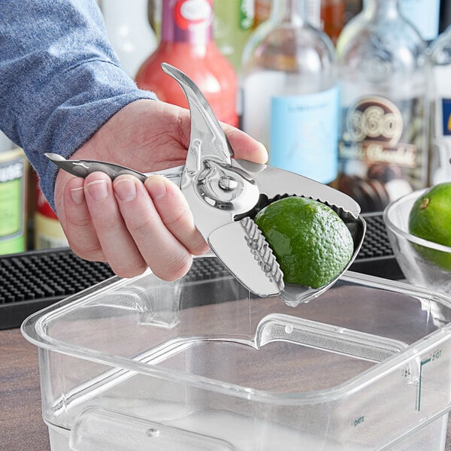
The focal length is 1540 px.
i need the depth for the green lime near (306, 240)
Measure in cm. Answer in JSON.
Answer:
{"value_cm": 80.8}
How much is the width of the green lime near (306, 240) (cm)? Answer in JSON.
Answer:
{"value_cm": 5.2}
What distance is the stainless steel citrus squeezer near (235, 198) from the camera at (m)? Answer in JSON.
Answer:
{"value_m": 0.829}
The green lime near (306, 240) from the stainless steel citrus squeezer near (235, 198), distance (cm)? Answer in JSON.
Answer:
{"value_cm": 4.8}
